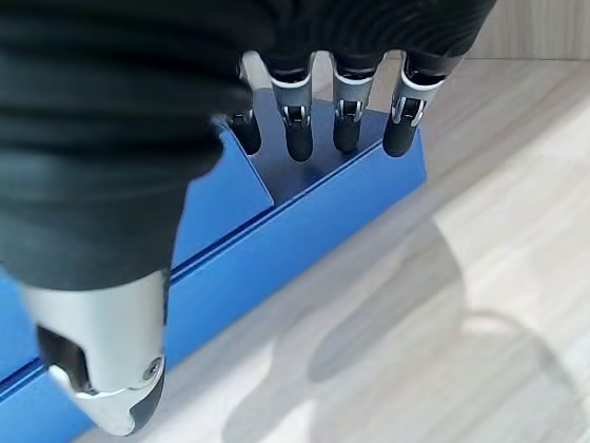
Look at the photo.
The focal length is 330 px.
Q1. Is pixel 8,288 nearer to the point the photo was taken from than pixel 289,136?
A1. yes

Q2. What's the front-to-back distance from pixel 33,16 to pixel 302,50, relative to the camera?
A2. 4.4 cm

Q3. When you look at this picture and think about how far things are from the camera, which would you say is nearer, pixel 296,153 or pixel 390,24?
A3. pixel 390,24

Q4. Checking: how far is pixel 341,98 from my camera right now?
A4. 15.6 cm

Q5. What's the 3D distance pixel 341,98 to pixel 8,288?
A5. 15.2 cm

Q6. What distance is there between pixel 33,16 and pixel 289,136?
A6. 14.0 cm

